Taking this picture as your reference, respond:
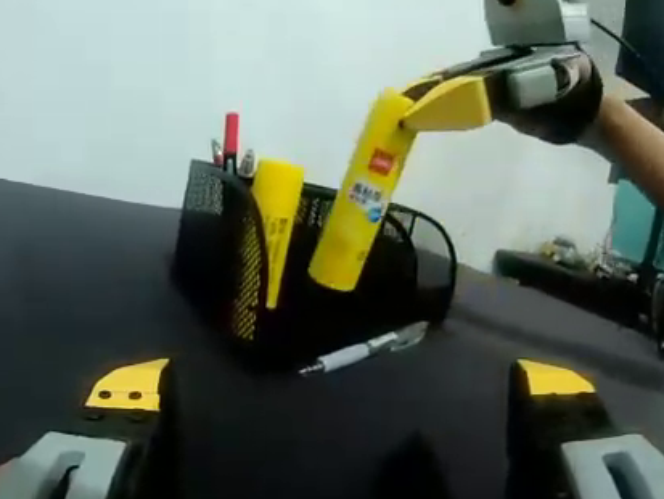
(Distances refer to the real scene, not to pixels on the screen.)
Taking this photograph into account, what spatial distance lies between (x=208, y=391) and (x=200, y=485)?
0.188 ft

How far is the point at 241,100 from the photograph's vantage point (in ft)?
1.793

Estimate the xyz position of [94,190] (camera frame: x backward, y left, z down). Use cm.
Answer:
(-44.3, 38.3, -8.3)

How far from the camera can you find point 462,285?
1.642ft

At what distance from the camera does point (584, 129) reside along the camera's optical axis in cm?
19.7

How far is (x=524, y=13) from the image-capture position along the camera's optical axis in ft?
0.526

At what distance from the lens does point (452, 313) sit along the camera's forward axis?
355 mm

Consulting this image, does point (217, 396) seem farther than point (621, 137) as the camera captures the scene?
No

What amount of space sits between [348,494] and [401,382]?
102mm

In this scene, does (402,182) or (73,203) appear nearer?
(73,203)

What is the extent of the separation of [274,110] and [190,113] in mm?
161

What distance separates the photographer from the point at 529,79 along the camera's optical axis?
14.6 cm

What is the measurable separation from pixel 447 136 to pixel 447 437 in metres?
0.886

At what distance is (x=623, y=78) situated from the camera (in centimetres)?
34.7

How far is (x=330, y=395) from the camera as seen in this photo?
171 mm

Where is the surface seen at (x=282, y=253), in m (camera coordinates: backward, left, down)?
(-0.200, 0.029, 0.003)

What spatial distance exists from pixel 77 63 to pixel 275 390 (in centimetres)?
53.4

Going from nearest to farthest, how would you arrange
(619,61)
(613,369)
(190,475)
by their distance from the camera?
(190,475) < (613,369) < (619,61)

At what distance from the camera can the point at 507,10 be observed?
17.1 cm

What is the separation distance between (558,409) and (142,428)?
0.118 m

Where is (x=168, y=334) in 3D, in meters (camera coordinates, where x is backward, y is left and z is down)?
(-0.183, 0.098, 0.052)

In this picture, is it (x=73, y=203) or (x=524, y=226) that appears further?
(x=524, y=226)

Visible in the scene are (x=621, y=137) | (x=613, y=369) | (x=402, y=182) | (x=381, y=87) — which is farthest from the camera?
(x=402, y=182)
